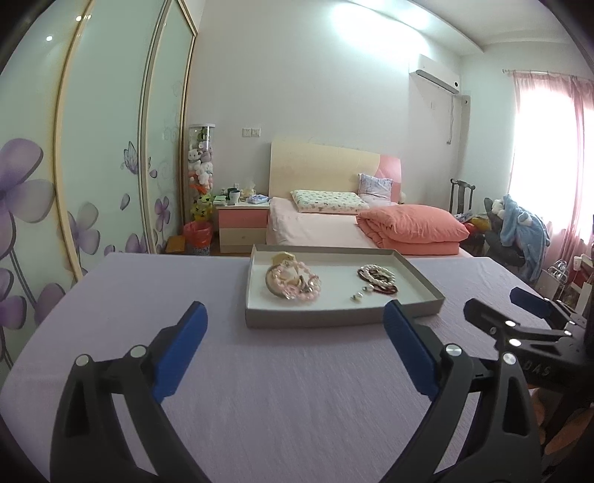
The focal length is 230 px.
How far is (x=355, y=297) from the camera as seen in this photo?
1.209 ft

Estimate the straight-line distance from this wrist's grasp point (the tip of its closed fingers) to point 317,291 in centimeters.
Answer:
25.2

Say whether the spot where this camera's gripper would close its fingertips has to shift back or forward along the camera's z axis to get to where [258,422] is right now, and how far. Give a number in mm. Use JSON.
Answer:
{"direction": "forward", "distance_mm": 37}

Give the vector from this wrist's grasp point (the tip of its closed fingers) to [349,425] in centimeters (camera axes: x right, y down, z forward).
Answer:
(5.3, 14.8, 3.7)

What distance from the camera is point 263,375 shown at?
0.224 meters

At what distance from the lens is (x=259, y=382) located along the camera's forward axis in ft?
0.703

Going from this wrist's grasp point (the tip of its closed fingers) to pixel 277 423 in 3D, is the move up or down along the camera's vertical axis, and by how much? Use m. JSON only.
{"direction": "down", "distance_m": 0.140}

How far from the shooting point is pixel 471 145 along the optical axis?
2227 millimetres

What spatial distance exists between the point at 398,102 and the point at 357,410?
2899mm

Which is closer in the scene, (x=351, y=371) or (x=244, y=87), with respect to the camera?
(x=351, y=371)

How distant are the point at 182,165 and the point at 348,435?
90.53 inches

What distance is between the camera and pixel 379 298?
380 mm

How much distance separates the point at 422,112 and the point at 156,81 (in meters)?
2.856

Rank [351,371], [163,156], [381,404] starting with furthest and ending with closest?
[163,156]
[351,371]
[381,404]

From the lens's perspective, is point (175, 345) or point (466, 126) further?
point (466, 126)

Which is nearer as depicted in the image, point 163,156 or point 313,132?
point 163,156

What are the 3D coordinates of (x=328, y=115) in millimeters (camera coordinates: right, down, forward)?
(334, -1311, 2086)

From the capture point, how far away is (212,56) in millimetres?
1602

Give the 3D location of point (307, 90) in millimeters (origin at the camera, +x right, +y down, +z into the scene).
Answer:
(113, -1538, 1945)

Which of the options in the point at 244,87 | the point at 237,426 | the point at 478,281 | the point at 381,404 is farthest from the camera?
the point at 244,87

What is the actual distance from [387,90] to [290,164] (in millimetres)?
1490

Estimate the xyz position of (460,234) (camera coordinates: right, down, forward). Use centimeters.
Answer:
(114.9, -5.3, 128.9)

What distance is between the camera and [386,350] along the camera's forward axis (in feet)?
0.874

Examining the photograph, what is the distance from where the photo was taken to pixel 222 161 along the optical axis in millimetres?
2072

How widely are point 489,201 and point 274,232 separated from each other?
2.137 m

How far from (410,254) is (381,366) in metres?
1.229

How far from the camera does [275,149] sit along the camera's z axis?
81.67 inches
